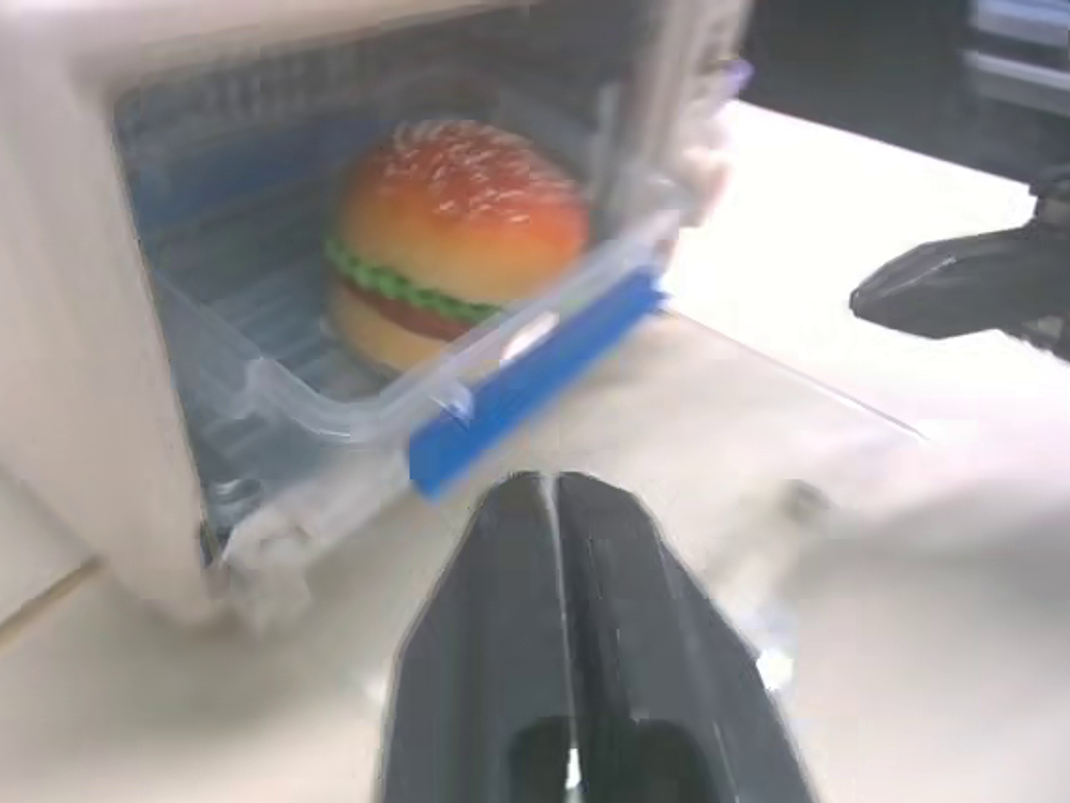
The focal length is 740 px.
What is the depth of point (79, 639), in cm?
23.3
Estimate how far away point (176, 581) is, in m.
0.215
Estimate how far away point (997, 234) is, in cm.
25.0
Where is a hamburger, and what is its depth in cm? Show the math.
Position in the image: (459, 219)
Edge pixels: (334, 294), (546, 160)
Size in pixels = √((546 - 334)² + (294 - 160)²) = 251 px
Physical size ≈ 9.3 cm
Distance = focal length · physical size / size in pixels = 740 · 9.3 / 251 = 27.4 cm
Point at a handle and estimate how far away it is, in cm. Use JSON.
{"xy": [448, 444], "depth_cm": 23.2}
